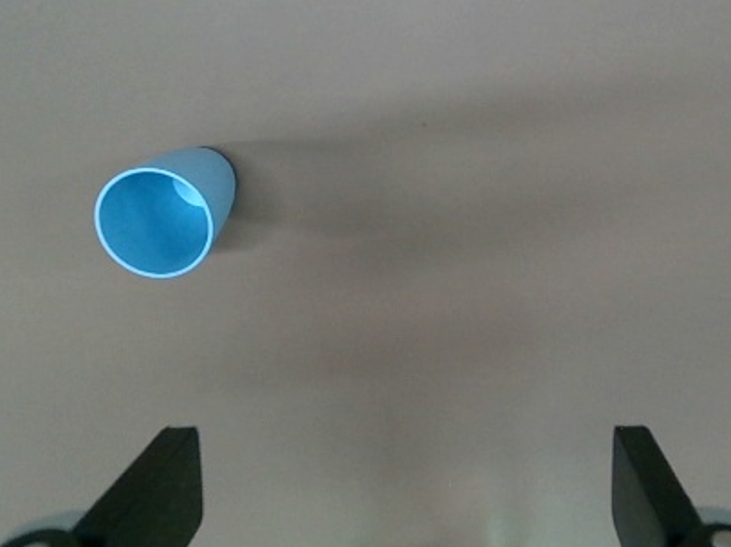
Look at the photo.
Moving straight along its axis, the tool tip reaches the level of the blue cup located at (161, 213) after 37 cm.
To grasp the blue cup located at (161, 213), the jaws have to slide left.
